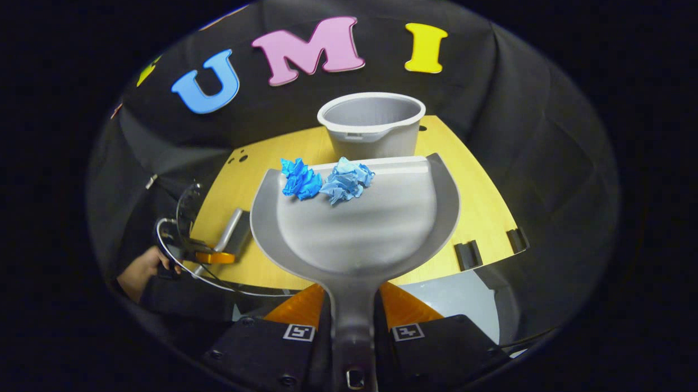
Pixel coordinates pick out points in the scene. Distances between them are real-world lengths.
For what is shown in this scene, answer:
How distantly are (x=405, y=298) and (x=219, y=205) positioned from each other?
679 mm

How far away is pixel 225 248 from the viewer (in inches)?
12.56

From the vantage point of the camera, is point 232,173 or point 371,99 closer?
point 371,99

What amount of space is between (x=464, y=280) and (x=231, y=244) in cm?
106.1

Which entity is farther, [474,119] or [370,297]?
[474,119]

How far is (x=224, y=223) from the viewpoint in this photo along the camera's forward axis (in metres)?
0.48

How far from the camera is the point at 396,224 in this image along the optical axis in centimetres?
15.7

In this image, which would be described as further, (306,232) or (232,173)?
(232,173)

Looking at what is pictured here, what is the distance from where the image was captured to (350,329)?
0.07m

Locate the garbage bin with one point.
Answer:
(372, 122)

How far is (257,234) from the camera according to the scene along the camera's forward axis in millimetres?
135

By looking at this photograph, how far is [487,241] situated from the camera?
32.1 centimetres

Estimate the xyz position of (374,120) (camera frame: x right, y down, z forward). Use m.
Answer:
(0.071, -0.240, 0.459)

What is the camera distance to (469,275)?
735mm

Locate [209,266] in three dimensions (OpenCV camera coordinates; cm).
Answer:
(-42.7, 23.8, 38.3)

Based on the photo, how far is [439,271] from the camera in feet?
1.02

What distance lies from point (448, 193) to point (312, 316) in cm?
15.3

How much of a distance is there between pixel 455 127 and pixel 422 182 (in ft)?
2.53
